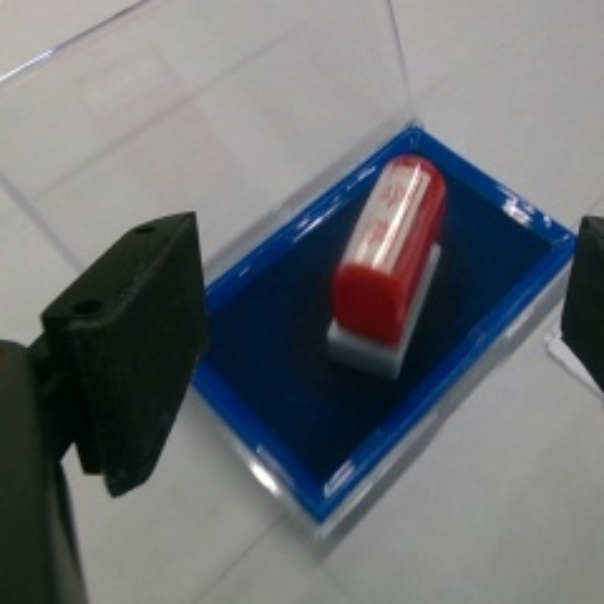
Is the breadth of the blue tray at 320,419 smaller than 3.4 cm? no
